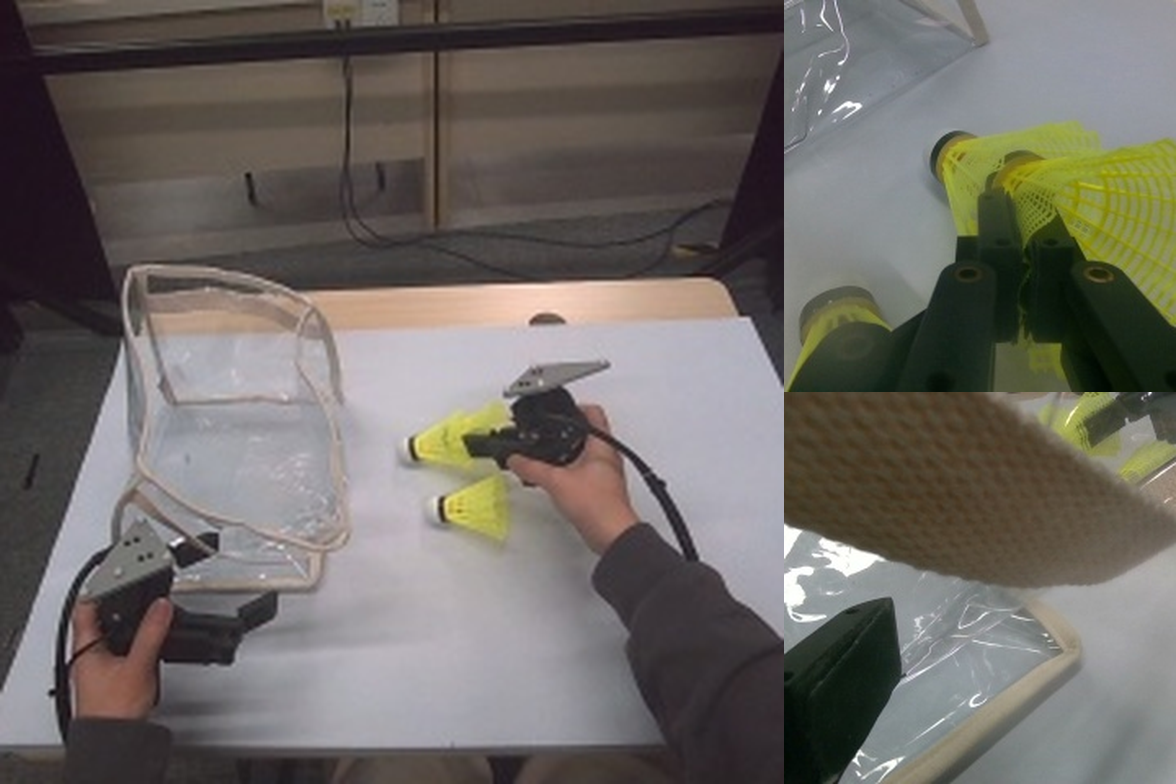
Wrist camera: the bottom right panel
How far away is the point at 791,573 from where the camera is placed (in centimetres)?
20.5

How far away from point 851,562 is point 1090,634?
0.464 feet

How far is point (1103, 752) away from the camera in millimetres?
139

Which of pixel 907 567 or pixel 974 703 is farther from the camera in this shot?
pixel 907 567

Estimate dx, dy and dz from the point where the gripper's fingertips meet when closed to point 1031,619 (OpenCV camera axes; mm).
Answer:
(2, 10, 72)

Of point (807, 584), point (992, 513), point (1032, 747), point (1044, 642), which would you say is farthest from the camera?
point (807, 584)

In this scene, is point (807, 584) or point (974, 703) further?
point (807, 584)

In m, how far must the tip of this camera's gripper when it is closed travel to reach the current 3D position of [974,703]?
0.07

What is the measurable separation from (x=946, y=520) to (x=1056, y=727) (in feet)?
0.42

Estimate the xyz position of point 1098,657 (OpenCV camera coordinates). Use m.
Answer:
(0.060, 0.035, 0.174)

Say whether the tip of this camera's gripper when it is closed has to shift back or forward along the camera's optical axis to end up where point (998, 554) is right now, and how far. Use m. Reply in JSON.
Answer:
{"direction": "back", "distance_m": 0.059}

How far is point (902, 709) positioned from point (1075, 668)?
8.1 centimetres

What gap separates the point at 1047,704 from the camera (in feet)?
0.50

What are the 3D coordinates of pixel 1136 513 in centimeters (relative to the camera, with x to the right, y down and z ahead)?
(2.3, -1.1, 5.0)

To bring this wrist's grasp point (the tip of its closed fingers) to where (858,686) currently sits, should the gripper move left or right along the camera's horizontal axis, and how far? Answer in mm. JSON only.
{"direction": "left", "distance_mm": 49}

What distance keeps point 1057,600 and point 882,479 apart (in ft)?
0.57

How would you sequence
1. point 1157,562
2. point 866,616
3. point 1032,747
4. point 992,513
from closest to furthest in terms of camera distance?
point 992,513
point 866,616
point 1032,747
point 1157,562

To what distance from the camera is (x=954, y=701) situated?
0.15m

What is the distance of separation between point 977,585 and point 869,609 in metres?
0.11

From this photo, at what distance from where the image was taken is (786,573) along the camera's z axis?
204mm

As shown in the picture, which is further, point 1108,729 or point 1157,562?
point 1157,562

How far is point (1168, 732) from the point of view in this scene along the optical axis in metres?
0.15

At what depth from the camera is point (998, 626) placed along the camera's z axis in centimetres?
17.9

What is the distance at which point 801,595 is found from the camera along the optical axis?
194 millimetres

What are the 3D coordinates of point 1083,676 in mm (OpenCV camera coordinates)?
(50, 43, 166)

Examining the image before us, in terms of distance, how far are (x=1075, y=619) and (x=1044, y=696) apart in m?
0.06

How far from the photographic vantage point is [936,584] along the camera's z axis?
204mm
